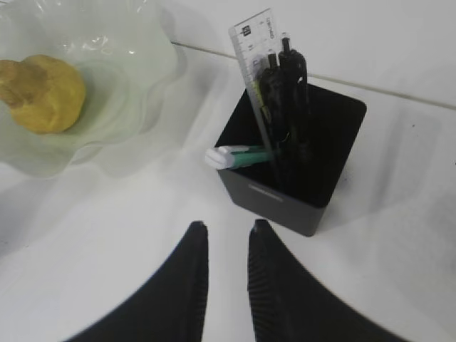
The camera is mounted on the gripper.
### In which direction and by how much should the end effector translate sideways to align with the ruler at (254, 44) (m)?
Probably 0.019 m right.

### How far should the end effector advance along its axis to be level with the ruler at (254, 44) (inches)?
About 4.3 in.

